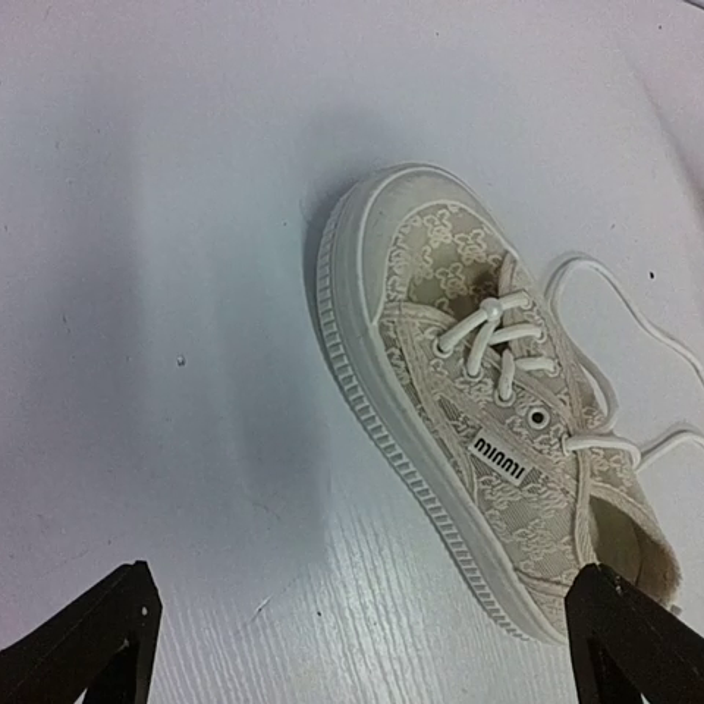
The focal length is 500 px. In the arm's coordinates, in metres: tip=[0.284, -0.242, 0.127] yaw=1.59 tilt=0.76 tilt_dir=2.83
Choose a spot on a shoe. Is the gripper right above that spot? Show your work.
Shoe: pixel (461, 373)
Going straight down, the gripper lands at: (288, 530)
Error right in the image ~ 0.060 m
Error up in the image ~ 0.065 m
Image right, in the arm's axes = (cos(yaw), sin(yaw)) = (cos(1.59), sin(1.59)) = (-0.019, 1.000)
Image up, in the arm's axes = (-sin(yaw), cos(yaw)) = (-1.000, -0.019)
Move = error right * image right + error up * image up = 0.060 * (-0.019, 1.000) + 0.065 * (-1.000, -0.019) = (-0.066, 0.059) m
Target = tip + move = (0.284, -0.242) + (-0.066, 0.059) = (0.218, -0.183) m
Distance to move = sqrt((-0.066)**2 + 0.059**2) = 0.089 m
Lined up (within 0.02 m)? 0.089 >= 0.02, so no
